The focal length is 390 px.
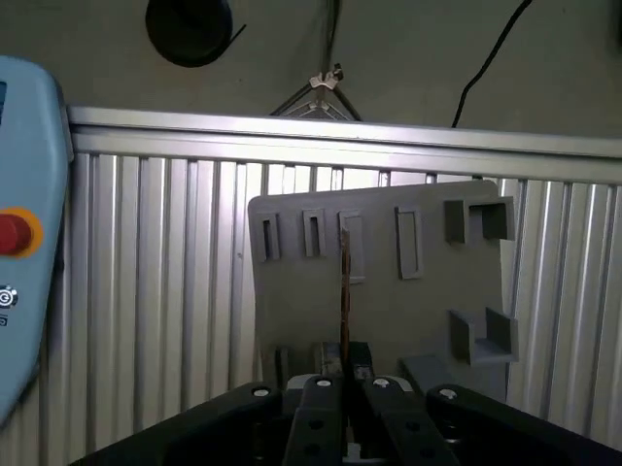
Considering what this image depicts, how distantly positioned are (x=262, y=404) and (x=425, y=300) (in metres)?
0.243

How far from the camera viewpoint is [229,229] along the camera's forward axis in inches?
12.55

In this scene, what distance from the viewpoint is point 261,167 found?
31.6 centimetres

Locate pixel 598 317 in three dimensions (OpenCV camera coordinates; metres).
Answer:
(0.253, 0.071, 0.335)

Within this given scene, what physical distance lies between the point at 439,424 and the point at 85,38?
133.4cm

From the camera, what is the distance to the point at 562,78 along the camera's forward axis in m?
1.126

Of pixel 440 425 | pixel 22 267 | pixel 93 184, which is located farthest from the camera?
pixel 93 184

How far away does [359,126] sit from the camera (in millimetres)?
316

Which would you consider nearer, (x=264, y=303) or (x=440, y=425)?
(x=440, y=425)

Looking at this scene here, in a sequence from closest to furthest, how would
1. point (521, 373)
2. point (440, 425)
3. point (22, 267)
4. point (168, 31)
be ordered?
point (440, 425) → point (22, 267) → point (521, 373) → point (168, 31)

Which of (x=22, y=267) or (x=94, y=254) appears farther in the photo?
(x=94, y=254)

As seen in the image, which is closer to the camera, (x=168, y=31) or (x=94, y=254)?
(x=94, y=254)

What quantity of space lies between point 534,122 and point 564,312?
996mm

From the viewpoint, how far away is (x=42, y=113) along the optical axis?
0.902ft

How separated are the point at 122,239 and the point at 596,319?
0.413 metres

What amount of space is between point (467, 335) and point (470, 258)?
0.065m

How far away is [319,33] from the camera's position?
3.558 feet

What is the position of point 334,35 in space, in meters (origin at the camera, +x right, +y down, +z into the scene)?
(0.066, -0.574, 1.086)

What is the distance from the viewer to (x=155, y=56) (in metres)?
1.083

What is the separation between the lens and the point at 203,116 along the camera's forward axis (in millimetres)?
310

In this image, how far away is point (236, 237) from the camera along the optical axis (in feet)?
1.048

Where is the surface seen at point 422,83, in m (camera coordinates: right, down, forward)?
(0.320, -0.446, 1.105)

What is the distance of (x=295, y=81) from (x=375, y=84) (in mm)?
229
